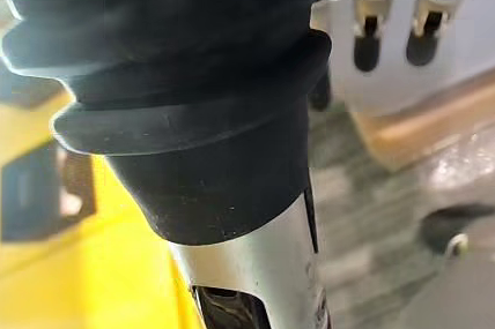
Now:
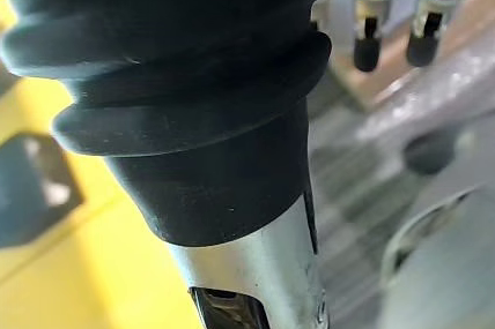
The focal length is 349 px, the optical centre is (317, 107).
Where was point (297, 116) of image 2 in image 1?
on the gripper
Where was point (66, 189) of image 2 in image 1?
[79, 201]
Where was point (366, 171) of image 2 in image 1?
[382, 232]
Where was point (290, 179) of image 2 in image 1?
on the gripper
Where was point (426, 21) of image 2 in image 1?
on the gripper
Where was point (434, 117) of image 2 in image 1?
[463, 192]
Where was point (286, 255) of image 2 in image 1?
on the gripper
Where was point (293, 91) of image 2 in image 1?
on the gripper
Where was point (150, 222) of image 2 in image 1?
on the gripper
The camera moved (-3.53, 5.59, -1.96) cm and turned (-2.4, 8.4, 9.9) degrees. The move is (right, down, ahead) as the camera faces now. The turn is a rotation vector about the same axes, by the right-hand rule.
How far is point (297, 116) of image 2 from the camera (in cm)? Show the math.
In image 1: it moves with the camera, so can't triangulate
Depth ≈ 7.8 cm
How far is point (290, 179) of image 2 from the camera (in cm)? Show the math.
In image 1: it moves with the camera, so can't triangulate
Depth ≈ 8.1 cm
